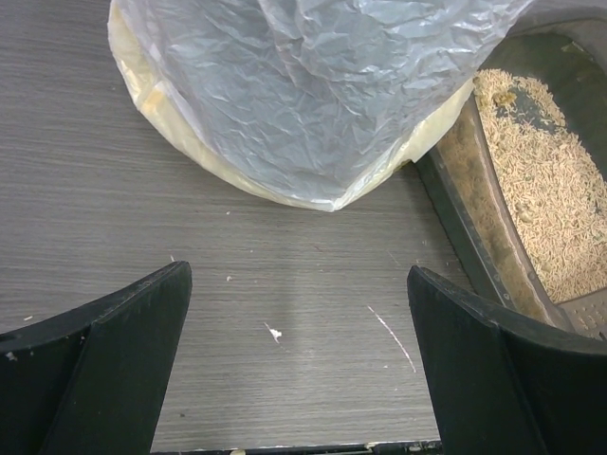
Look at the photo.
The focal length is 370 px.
Prompt: How far apart are the fingertips and the crinkled white bag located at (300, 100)? No need to be exact.
Response: 105 millimetres.

